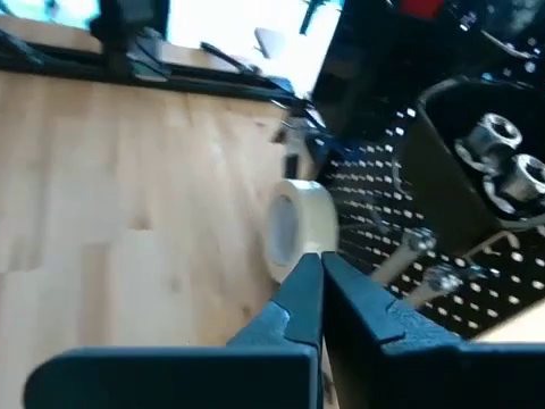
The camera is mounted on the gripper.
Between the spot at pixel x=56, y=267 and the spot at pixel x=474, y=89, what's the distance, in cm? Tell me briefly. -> Looks like 47.9 cm.
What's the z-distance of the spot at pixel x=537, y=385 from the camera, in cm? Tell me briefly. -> Estimated at 3.4 cm.
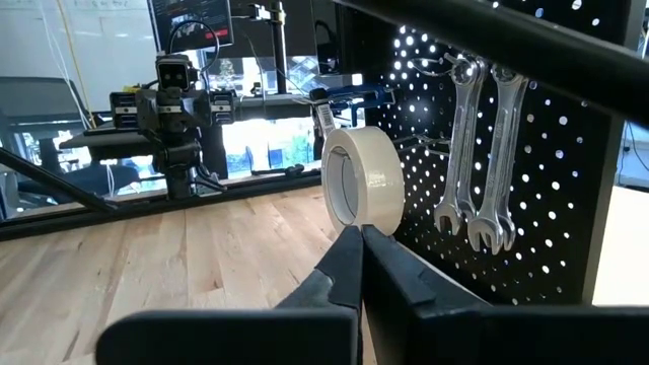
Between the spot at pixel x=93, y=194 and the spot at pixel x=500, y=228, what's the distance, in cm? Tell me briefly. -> Looks like 71.7 cm.
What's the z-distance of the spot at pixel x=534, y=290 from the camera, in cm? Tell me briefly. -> Estimated at 29.2 cm.
